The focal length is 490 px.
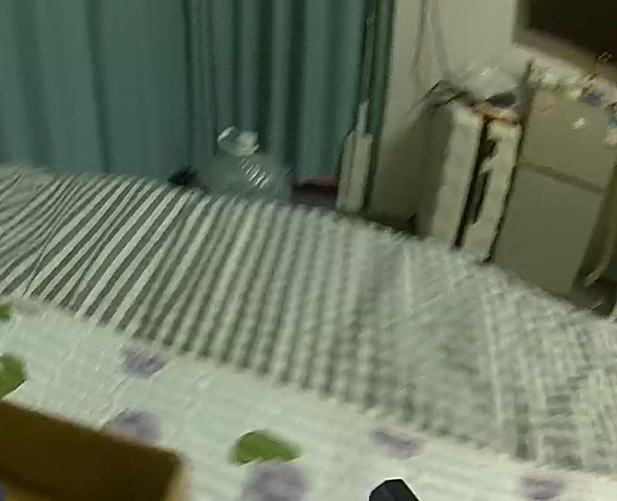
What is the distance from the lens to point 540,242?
6.062ft

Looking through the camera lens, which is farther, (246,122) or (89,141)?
(246,122)

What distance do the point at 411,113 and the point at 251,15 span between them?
0.82m

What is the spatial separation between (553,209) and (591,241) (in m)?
0.40

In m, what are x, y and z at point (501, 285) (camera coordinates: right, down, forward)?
(0.234, 0.032, 0.560)

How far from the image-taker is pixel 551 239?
1.84 m

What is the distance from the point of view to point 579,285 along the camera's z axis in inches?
81.38

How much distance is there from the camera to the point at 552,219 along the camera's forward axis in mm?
1794

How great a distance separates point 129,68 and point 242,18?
0.65 metres

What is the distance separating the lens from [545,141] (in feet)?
5.42

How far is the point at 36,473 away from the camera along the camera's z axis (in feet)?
0.90

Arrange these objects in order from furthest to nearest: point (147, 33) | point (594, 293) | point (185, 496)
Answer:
1. point (594, 293)
2. point (147, 33)
3. point (185, 496)

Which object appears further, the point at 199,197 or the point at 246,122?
the point at 246,122

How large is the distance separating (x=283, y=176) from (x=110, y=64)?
0.74 metres

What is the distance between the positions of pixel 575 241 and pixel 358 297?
171.0 centimetres

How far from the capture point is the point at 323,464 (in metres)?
0.35

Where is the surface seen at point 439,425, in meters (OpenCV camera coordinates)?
(0.115, 0.139, 0.384)

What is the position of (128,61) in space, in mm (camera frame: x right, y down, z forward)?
(-616, -724, 1641)

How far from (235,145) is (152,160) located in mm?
542

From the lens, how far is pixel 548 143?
1.65 m

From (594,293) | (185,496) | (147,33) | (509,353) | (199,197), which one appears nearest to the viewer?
(185,496)

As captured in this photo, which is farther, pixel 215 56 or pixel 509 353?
pixel 215 56

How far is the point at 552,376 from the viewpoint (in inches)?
18.28
